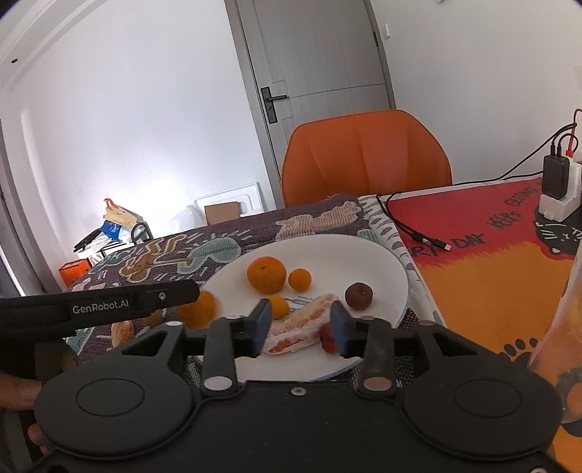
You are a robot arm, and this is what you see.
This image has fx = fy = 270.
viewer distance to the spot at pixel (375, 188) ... 76.2 cm
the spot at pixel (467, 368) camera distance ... 5.5 cm
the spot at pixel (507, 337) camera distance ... 17.5 cm
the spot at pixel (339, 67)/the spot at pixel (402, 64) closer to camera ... The spot at pixel (402, 64)
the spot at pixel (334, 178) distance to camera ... 75.0 cm
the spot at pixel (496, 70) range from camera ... 53.4 cm
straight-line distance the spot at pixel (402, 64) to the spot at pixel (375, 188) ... 97.2 cm
